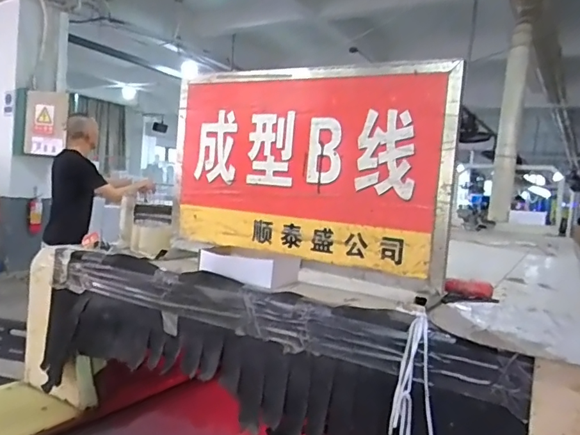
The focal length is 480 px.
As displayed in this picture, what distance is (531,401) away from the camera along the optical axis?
2.266 feet

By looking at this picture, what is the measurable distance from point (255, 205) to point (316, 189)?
16.6cm

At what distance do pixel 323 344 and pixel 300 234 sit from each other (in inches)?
12.06

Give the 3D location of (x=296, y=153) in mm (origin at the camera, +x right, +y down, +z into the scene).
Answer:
(15, -147, 1105)

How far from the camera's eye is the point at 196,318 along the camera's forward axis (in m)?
0.983

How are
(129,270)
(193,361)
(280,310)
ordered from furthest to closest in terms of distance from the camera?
1. (129,270)
2. (193,361)
3. (280,310)

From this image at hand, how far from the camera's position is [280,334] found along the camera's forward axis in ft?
2.937

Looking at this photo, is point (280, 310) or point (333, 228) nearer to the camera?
point (280, 310)

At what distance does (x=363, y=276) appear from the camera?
1.017m

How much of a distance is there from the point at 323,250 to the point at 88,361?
0.600 meters

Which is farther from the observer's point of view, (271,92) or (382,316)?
(271,92)

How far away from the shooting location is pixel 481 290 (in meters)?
1.057

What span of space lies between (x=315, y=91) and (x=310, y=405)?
2.184 feet

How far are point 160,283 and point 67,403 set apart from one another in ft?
1.471

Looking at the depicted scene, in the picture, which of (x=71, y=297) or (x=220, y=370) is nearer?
(x=220, y=370)

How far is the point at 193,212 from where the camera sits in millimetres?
1245

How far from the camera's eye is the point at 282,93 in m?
1.129

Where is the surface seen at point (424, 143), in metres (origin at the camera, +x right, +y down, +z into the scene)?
(0.267, -0.147, 0.959)

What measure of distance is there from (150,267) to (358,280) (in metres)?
0.462

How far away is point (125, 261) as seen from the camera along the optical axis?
3.623ft

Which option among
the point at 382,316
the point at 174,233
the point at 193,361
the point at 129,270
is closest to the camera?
the point at 382,316

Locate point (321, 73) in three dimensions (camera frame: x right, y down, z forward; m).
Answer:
(0.070, -0.325, 1.090)

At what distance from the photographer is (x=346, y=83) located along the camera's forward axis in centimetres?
105.2
